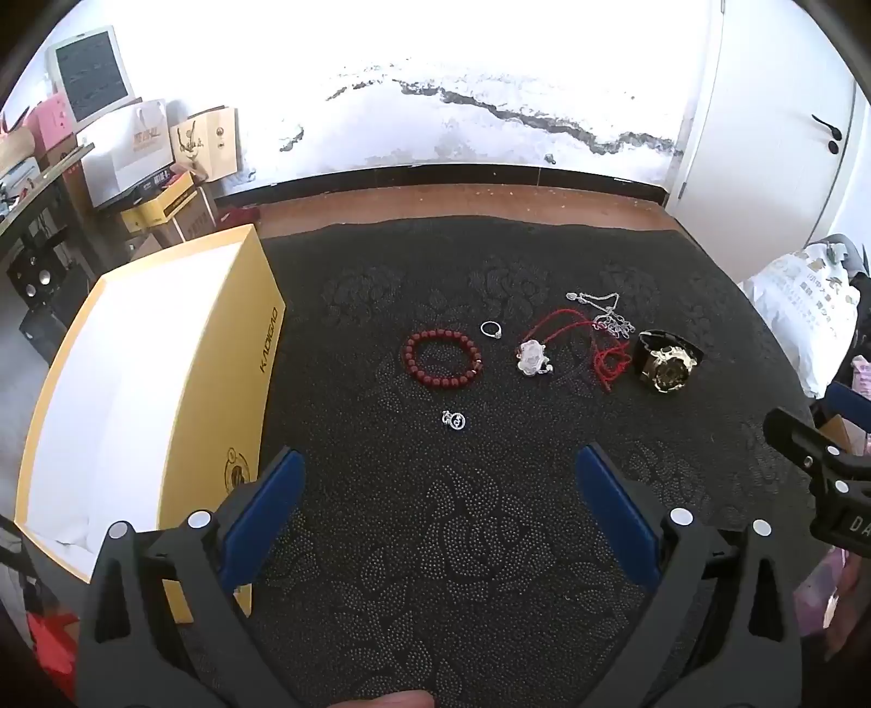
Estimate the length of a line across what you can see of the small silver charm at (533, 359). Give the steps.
Real span ≈ 3.1 cm
Edges: (530, 339), (536, 373)
Apparent span = √((536 − 530)² + (373 − 339)²) = 35 px
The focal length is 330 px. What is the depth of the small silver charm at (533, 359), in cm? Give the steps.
Depth = focal length × real span / apparent span = 330 × 3.1 / 35 = 29.2 cm
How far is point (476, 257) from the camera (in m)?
0.387
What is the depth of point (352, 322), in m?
0.325
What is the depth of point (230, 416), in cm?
19.7
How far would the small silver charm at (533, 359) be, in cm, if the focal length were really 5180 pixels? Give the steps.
Depth = focal length × real span / apparent span = 5180 × 3.1 / 35 = 458.8 cm
